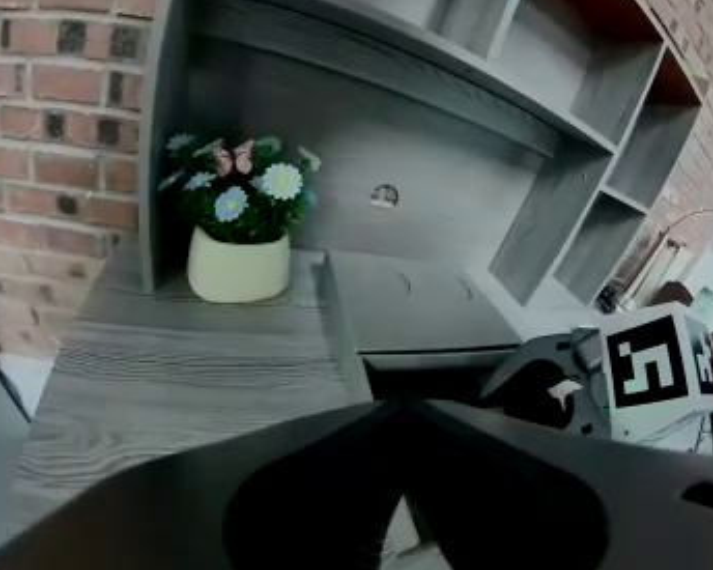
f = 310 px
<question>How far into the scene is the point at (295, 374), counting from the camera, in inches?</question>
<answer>about 13 inches</answer>
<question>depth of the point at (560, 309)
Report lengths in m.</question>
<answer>about 0.61 meters</answer>
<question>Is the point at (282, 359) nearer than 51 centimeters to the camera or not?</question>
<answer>yes</answer>
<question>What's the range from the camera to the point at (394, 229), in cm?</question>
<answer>about 54 centimeters</answer>
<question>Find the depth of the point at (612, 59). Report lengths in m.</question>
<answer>about 0.35 meters</answer>
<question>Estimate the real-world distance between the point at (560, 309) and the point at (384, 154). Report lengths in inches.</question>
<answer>about 20 inches</answer>
